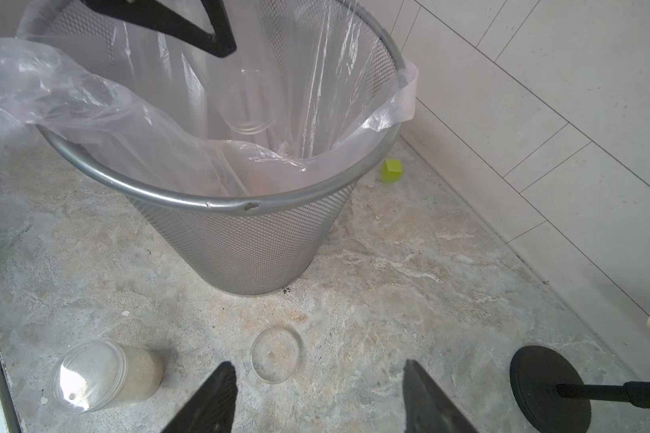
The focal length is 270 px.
What's the straight-line gap from fingertip to the liner?
About 19 centimetres
What's the straight-line gap from fingertip to the loose lid?
About 31 centimetres
